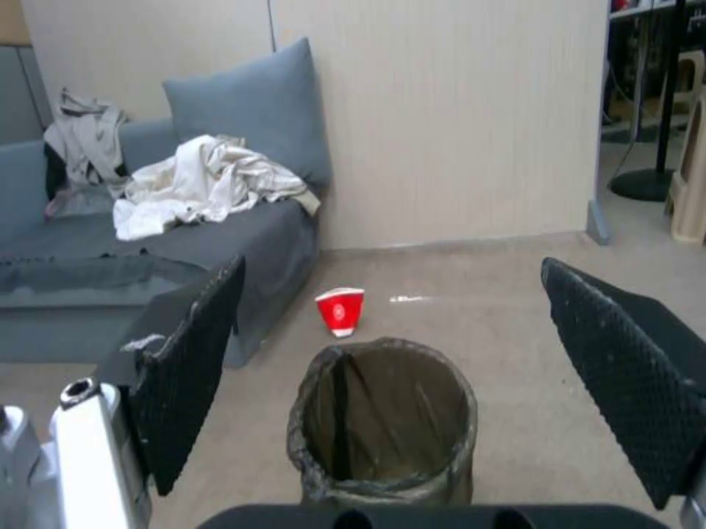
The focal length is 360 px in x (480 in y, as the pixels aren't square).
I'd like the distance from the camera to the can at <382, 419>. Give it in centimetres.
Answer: 61.9 centimetres
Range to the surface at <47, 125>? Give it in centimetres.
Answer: 177.2 centimetres
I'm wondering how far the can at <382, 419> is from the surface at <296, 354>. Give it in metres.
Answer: 0.528 metres
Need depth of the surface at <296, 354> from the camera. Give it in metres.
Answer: 1.097 metres
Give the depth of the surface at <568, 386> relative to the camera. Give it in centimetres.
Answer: 84.3 centimetres
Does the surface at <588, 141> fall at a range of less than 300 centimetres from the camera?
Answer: yes
